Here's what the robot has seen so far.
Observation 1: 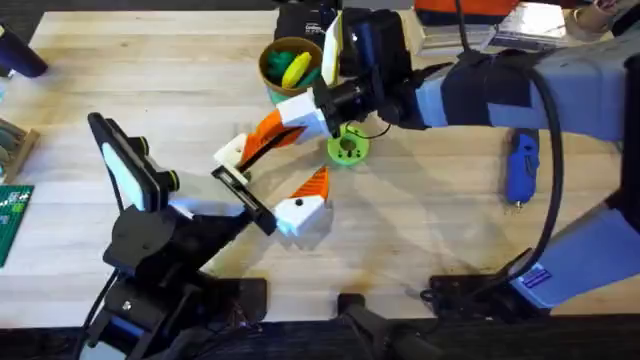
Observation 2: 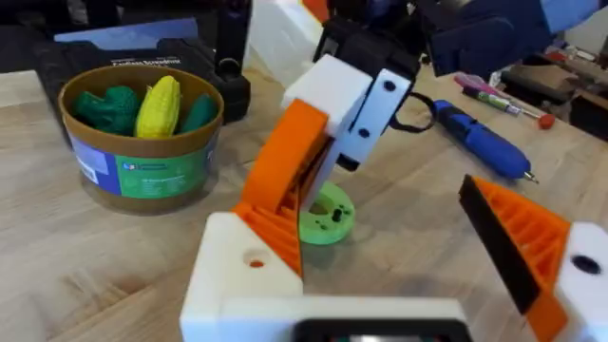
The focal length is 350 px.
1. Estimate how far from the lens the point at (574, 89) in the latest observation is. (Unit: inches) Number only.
52.5
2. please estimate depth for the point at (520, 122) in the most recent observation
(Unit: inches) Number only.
29.1
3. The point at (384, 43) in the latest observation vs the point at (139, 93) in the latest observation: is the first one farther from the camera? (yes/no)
No
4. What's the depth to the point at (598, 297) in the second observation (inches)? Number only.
3.9
